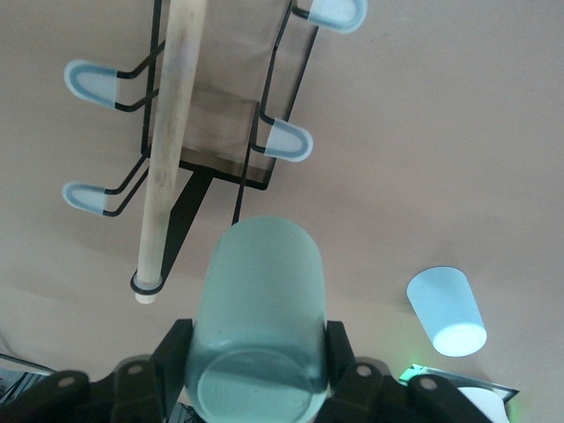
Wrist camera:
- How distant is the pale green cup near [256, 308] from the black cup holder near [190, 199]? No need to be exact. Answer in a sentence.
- The straight-line distance between the black cup holder near [190, 199] and the pale green cup near [256, 308] is 7 inches.
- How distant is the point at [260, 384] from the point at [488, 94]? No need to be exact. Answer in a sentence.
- The straight-line distance between the point at [488, 94] and the point at [260, 384] is 12 inches.
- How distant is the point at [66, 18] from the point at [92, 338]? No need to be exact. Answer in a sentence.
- The straight-line distance between the point at [92, 338] and the point at [66, 18] is 18 inches.
